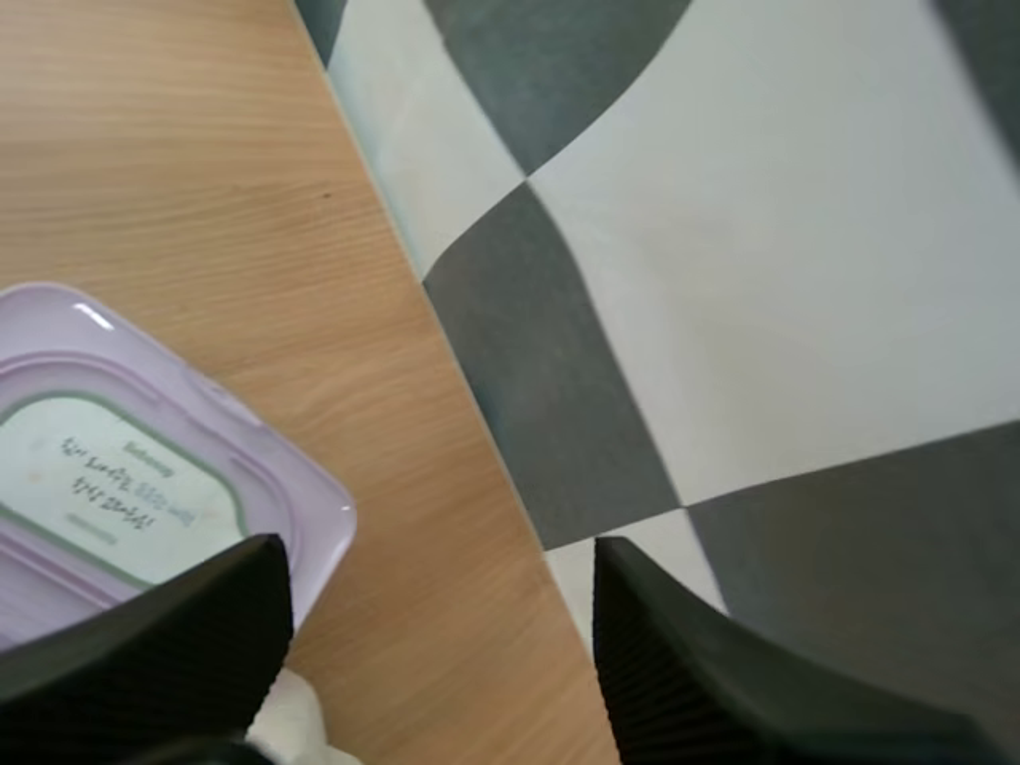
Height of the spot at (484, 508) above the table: 0 centimeters.
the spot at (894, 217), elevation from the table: 21 centimeters.
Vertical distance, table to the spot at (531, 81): 11 centimeters.
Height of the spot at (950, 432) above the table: 20 centimeters.
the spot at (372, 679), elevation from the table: 0 centimeters.
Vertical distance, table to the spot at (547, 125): 11 centimeters.
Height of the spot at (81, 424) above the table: 7 centimeters.
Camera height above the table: 25 centimeters.
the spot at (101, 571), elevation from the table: 7 centimeters.
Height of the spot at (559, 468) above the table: 3 centimeters.
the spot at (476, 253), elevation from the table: 4 centimeters.
